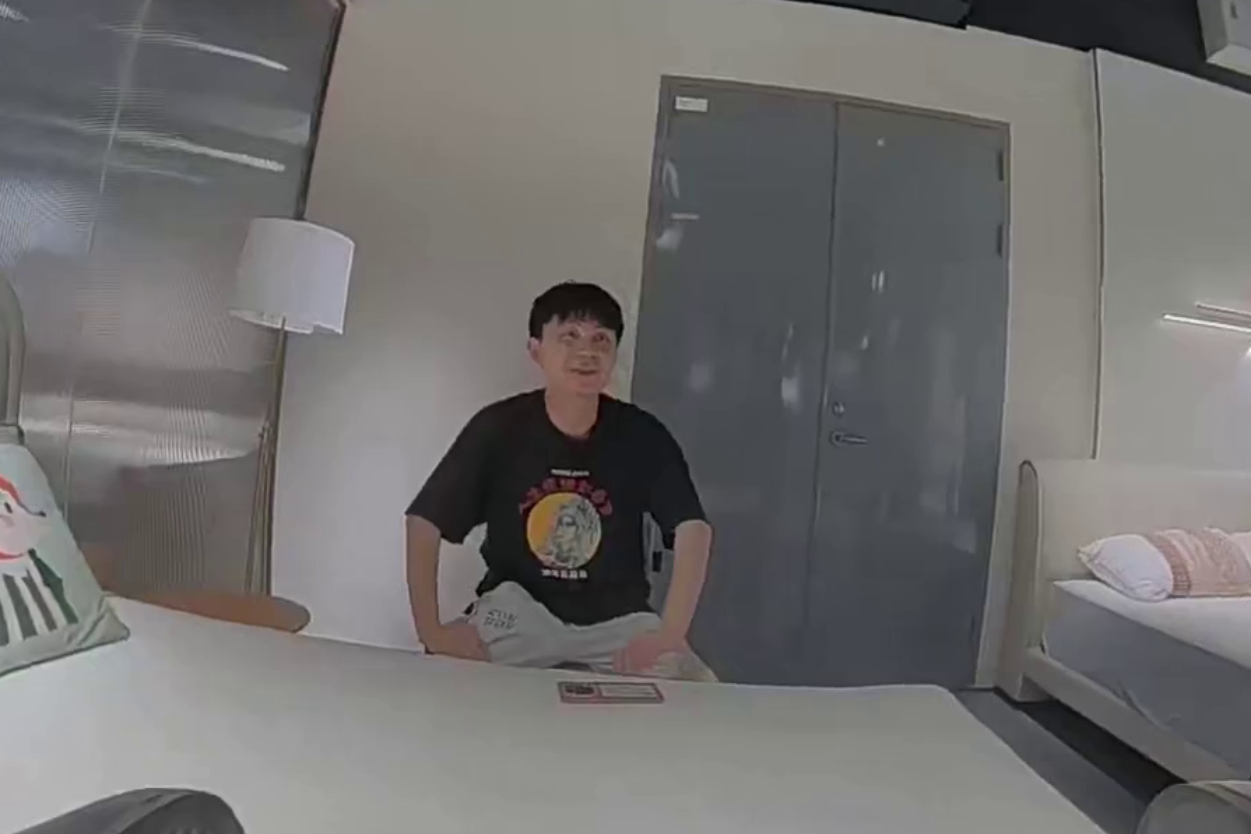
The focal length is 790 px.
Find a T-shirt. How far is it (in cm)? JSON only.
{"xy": [566, 505], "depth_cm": 164.0}
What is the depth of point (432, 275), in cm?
284.7
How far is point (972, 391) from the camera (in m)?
3.01
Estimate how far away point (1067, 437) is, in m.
3.02
